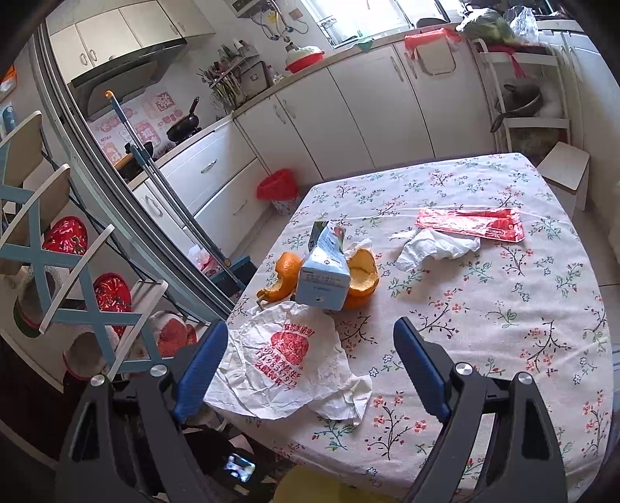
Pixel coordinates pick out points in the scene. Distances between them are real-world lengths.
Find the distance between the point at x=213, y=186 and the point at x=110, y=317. About 113.3 centimeters.
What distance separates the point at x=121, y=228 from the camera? Close to 48.9 centimeters.
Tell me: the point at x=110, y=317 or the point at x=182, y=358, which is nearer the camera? The point at x=182, y=358 is closer.
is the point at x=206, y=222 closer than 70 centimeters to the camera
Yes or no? No
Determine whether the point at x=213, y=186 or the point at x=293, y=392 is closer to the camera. Going with the point at x=293, y=392.
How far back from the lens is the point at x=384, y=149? It's about 119.2 centimeters away.
